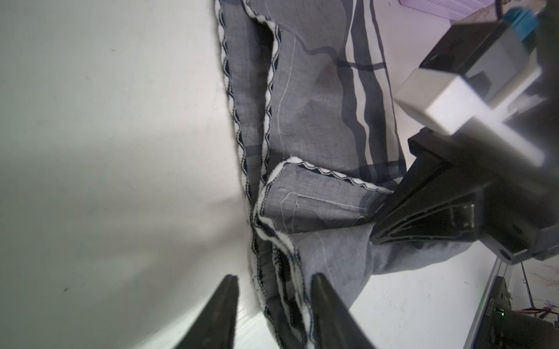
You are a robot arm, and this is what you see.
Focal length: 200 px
What distance separates point (212, 110) from the camera?
[A] 32 cm
[B] 13 cm
[C] 51 cm
[D] 20 cm
Answer: B
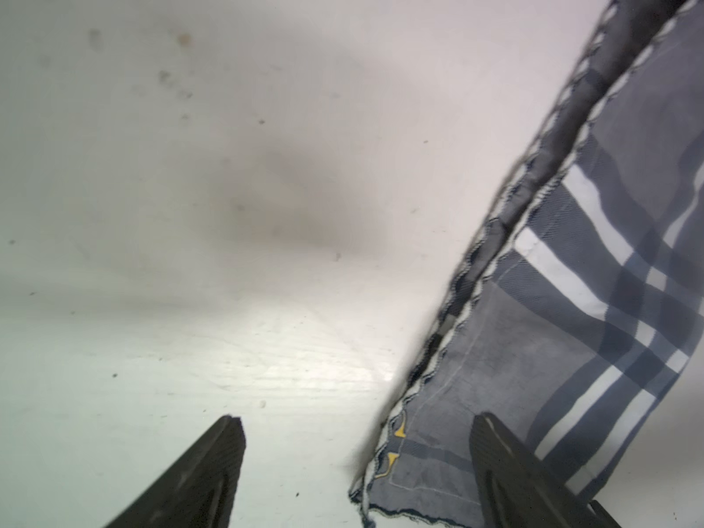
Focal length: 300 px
What distance separates point (610, 434) from the camera?
[A] 9 cm
[B] 6 cm
[C] 23 cm
[D] 15 cm
Answer: C
